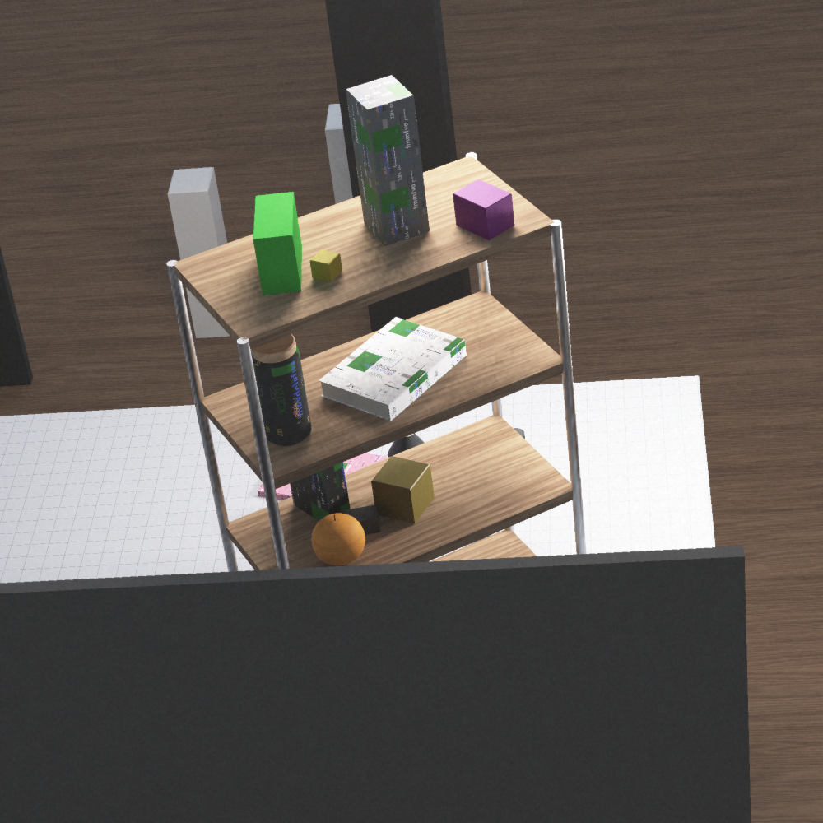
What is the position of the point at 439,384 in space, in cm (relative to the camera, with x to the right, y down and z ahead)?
(3.8, -3.7, 309.0)

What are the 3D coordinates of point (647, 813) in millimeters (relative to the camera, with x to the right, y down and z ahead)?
(313, 534, 2952)

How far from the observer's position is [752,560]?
16.015ft

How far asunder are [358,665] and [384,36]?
2.502m

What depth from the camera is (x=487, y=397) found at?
3.065 metres

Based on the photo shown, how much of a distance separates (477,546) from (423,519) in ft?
1.026

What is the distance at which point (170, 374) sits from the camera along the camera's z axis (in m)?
5.717

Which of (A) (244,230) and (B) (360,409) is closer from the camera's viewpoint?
(B) (360,409)

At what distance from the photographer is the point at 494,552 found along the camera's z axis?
3492mm

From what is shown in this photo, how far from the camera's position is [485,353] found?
3.140 m

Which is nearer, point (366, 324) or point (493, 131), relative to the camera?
point (366, 324)

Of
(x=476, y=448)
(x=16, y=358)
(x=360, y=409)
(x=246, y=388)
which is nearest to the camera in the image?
(x=246, y=388)

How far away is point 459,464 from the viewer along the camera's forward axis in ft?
10.864

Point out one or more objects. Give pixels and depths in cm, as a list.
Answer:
- cube (326, 266): 289.6 cm

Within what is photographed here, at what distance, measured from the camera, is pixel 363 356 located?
311.7 cm

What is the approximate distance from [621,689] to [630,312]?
297.8 centimetres

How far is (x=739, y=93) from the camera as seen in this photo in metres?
6.605

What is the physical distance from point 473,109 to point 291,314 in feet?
12.907
